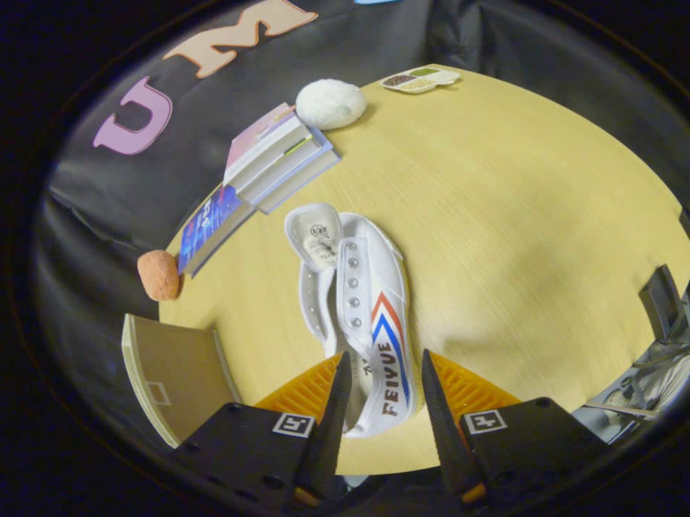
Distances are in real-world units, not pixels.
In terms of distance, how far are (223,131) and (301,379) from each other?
73.3cm

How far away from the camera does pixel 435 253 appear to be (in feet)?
0.74

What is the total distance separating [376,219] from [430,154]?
130 millimetres

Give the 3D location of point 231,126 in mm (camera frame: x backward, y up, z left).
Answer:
(-520, 432, 353)

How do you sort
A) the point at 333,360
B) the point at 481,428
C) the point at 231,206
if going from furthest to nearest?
the point at 231,206 → the point at 333,360 → the point at 481,428

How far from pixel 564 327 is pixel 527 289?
5.9 centimetres

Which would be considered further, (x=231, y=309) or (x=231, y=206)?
(x=231, y=206)

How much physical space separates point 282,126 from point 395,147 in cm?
19.6

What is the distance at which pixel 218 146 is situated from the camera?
56.5 centimetres

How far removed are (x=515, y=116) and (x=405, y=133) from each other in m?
0.19

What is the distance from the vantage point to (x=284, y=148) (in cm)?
32.5

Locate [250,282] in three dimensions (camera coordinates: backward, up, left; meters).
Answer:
(-0.354, -0.042, 0.152)

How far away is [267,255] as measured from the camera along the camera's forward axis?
353 mm

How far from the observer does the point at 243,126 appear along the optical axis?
535 mm

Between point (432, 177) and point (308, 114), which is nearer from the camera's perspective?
point (432, 177)

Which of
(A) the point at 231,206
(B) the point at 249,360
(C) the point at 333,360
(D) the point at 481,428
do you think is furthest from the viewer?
(A) the point at 231,206

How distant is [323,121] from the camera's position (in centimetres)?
36.8

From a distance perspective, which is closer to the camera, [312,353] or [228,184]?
[312,353]

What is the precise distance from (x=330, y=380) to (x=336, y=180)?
31.0 cm

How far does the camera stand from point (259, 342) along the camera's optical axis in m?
0.31

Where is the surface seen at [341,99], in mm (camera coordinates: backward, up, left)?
(-324, 319, 24)

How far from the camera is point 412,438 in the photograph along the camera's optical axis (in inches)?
6.42

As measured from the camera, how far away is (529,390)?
132mm
